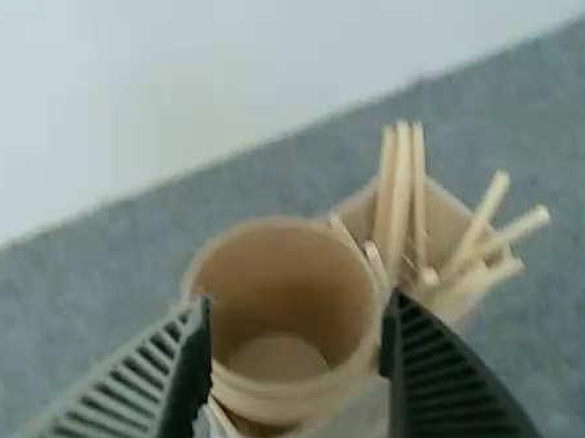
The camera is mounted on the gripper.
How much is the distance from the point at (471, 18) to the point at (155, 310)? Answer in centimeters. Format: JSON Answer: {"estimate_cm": 35.4}
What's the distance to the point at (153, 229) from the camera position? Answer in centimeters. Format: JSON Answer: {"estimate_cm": 41.4}
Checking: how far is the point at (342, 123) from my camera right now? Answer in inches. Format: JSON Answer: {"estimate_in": 17.9}
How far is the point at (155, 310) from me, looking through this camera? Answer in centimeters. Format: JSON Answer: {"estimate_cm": 38.2}
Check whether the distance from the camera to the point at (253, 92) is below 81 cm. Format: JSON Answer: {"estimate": true}
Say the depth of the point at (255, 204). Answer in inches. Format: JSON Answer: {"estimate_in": 16.8}
